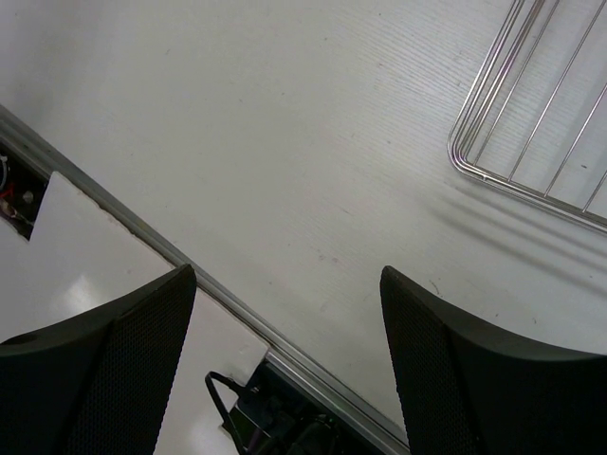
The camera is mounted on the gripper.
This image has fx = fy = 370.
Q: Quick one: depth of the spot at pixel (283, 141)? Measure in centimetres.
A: 40.8
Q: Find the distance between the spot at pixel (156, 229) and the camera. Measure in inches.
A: 18.9
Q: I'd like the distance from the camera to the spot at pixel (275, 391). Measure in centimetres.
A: 42.5
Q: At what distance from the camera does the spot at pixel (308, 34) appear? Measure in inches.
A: 15.4
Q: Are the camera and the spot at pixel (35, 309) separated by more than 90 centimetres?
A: No.
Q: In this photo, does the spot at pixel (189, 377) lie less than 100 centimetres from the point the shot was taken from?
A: Yes.
